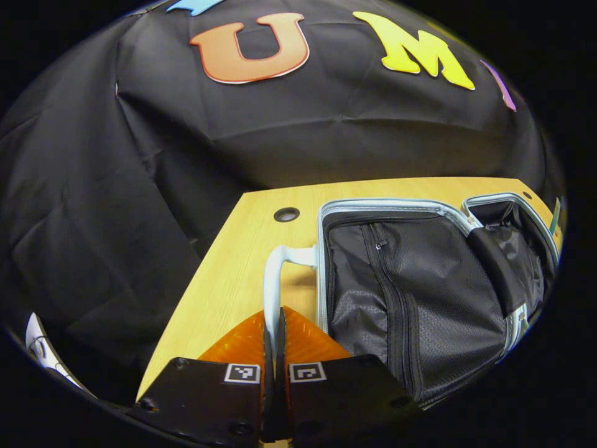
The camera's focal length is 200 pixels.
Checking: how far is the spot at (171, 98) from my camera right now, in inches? 12.5
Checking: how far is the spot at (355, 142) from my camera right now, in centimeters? 41.5
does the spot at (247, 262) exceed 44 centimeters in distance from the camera No
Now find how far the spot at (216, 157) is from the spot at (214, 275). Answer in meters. 0.348
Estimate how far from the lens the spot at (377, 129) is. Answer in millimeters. 388
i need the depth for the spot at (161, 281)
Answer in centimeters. 44.6
